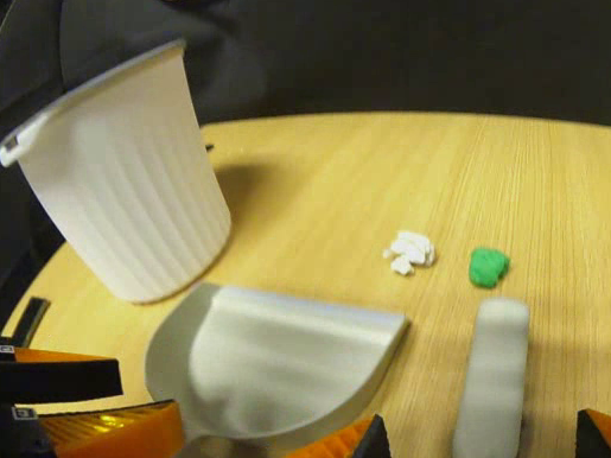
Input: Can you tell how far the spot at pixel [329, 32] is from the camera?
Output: about 52.0 centimeters
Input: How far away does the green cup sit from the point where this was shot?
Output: This image doesn't seem to have a green cup in it.
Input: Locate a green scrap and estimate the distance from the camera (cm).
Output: [487, 266], 24.9 centimeters
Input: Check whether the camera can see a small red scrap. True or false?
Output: false
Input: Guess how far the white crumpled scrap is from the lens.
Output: about 29.7 centimeters
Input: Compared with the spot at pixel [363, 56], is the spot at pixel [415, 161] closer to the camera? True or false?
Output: true
